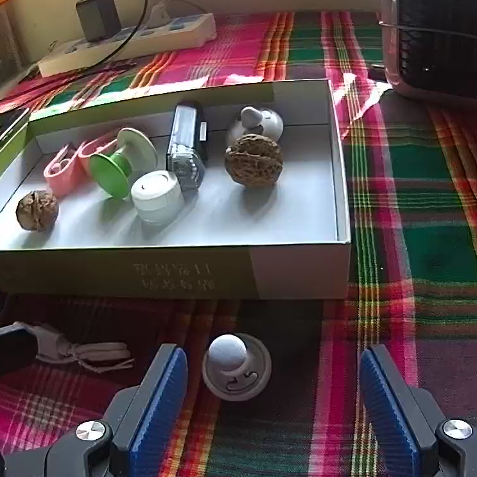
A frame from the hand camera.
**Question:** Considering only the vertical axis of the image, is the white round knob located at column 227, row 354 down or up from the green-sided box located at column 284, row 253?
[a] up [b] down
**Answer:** b

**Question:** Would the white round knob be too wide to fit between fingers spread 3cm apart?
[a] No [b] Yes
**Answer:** a

